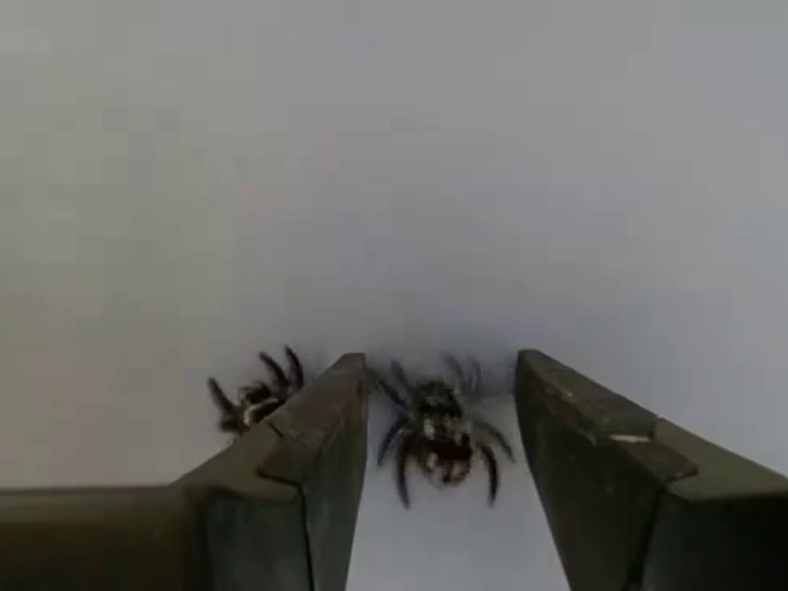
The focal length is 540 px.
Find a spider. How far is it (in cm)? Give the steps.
Position in the image: (261, 396)
Opposite edges: (220, 409), (300, 369)
Span in pixels = sqrt((300 - 220)**2 + (409 - 369)**2) = 89 px
Physical span ~ 1.9 cm
Depth = focal length * physical span / span in pixels = 540 * 1.9 / 89 = 11.5 cm
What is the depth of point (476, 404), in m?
0.11
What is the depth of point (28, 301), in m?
0.11
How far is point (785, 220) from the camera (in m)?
0.11
